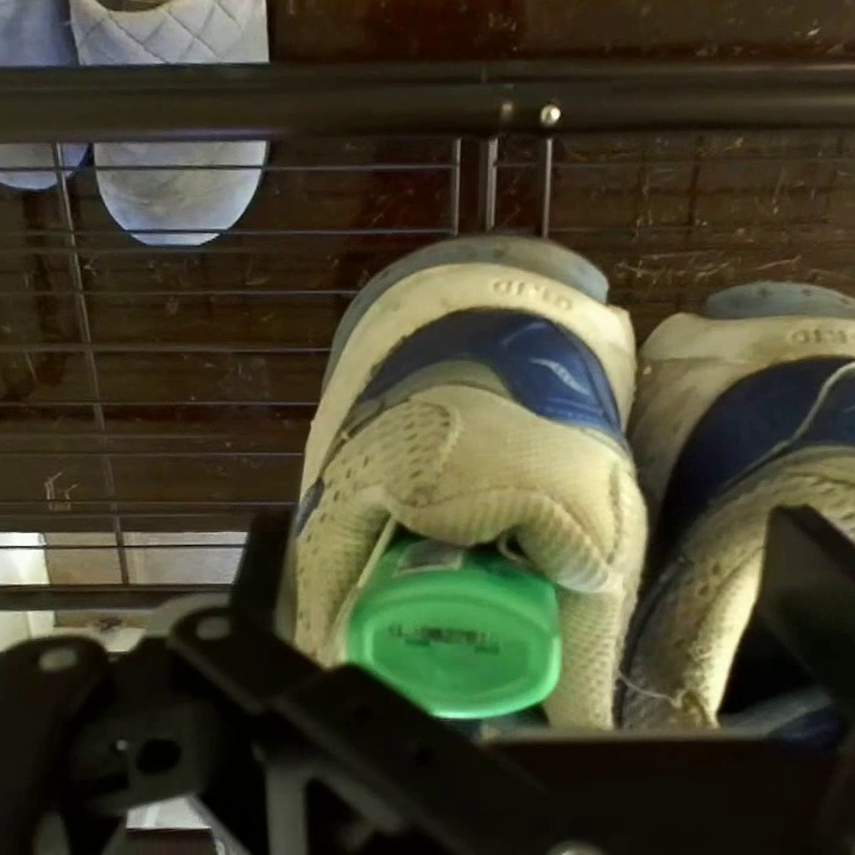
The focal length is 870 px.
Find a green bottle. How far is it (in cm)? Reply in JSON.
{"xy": [451, 633], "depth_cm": 15.8}
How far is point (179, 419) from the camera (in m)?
0.640
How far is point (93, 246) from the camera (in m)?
0.576
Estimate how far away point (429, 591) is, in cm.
15.8
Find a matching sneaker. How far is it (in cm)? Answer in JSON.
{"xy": [483, 411], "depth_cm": 17.6}
